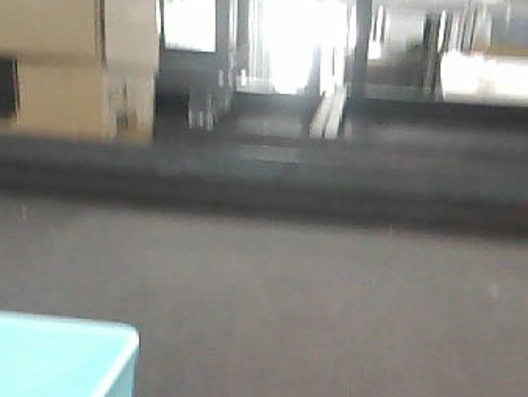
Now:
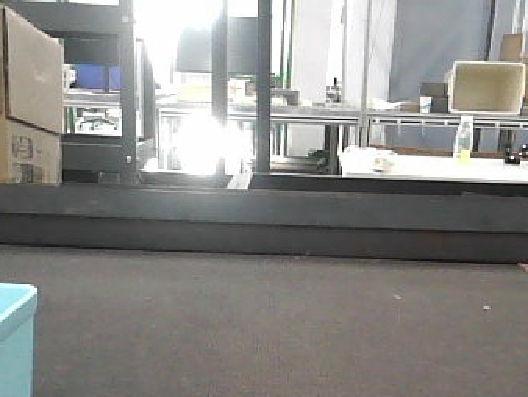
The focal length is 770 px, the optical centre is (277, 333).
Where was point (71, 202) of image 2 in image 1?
[164, 161]
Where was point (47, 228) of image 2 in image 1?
[140, 188]
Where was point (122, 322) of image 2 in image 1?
[214, 317]
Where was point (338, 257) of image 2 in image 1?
[434, 229]
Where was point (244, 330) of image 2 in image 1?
[334, 333]
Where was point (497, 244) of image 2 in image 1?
out of view
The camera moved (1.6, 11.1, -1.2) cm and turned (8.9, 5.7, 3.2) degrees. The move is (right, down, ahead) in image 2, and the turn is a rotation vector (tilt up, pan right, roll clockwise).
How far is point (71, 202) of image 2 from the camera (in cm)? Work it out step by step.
Same point in image 1: (164, 161)
Lens distortion: small
Without the rotation = (164, 161) rotated by (-8.9, -5.7, -3.2) degrees = (81, 290)
Parallax in y = 290 - 202 = 88 px
Pixels from centre = 290 - 333 = -43 px
Depth = (focal length × move down - pixels from centre × move ahead) / parallax = (770 × 11.1 - (-43) × (-1.2)) / 88 = (8547 - 51.6) / 88 = 8495.4 / 88 = 96.5 cm
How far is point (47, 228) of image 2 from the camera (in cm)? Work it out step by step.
Same point in image 1: (140, 188)
Lens distortion: small
Without the rotation = (140, 188) rotated by (-8.9, -5.7, -3.2) degrees = (57, 317)
Parallax in y = 317 - 228 = 89 px
Pixels from centre = 317 - 333 = -16 px
Depth = (focal length × move down - pixels from centre × move ahead) / parallax = (770 × 11.1 - (-16) × (-1.2)) / 89 = (8547 - 19.2) / 89 = 8527.8 / 89 = 95.8 cm
